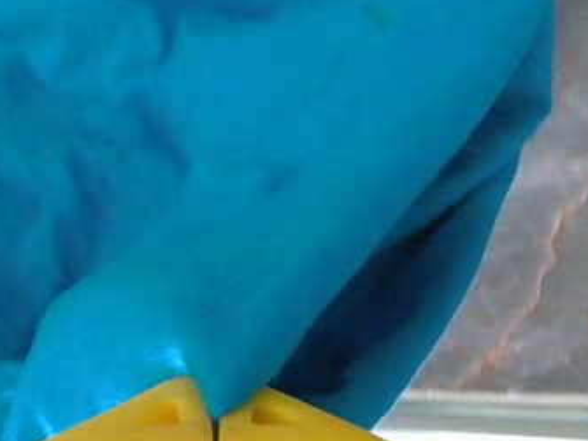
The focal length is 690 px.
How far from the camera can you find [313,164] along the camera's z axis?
18.8 cm

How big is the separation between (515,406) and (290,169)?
131 mm

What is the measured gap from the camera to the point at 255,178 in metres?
0.198

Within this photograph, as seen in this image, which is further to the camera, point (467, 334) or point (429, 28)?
point (467, 334)

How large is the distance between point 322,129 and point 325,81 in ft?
0.044

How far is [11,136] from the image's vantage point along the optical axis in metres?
0.226

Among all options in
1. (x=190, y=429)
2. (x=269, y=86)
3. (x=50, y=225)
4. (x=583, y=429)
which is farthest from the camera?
(x=583, y=429)

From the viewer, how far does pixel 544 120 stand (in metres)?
0.209

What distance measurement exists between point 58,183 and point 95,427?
0.534 ft

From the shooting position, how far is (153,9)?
215 mm

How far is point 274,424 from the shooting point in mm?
81

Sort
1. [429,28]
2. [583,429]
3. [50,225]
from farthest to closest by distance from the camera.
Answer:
[583,429]
[50,225]
[429,28]

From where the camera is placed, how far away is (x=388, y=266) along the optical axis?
18.6 cm

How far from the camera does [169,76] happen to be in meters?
0.214

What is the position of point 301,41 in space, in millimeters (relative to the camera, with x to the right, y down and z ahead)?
(2, -51, 193)

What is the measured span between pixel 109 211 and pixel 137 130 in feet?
0.094

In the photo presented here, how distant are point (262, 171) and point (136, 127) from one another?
0.162 feet

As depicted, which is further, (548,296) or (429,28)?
(548,296)

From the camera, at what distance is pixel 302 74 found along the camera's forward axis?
19.2cm

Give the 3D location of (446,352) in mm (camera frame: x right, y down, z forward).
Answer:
(55, 47, 261)

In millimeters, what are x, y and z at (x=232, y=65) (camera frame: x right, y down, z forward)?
(-19, -47, 204)

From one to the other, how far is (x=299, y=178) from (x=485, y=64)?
0.056 metres

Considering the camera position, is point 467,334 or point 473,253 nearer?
point 473,253
